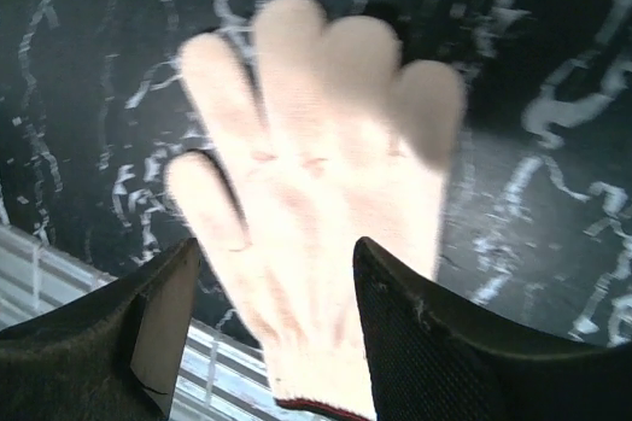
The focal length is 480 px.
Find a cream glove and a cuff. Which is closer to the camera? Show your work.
Cream glove: at (335, 155), depth ~ 20.2 cm
Cuff: at (327, 384), depth ~ 25.2 cm
Comparison: 20.2 < 25.2
Closer to the camera: cream glove
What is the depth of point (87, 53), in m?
0.236
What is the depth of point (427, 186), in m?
0.194
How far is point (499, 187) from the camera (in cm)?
18.7
